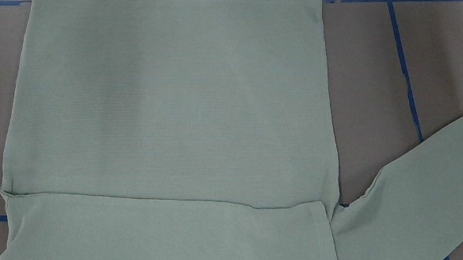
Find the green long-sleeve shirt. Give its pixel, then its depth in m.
(181, 244), 0.808 m
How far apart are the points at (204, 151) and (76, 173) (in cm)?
20.3
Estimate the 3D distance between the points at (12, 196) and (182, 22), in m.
0.413
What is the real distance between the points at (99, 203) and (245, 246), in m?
0.228
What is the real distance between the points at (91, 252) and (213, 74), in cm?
35.7
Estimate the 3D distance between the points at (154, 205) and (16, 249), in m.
0.206
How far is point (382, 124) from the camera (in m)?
0.915
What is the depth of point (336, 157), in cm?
87.8
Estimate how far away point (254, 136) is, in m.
0.889
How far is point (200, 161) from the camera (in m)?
0.868
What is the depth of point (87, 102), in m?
0.905
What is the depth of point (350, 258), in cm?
81.2
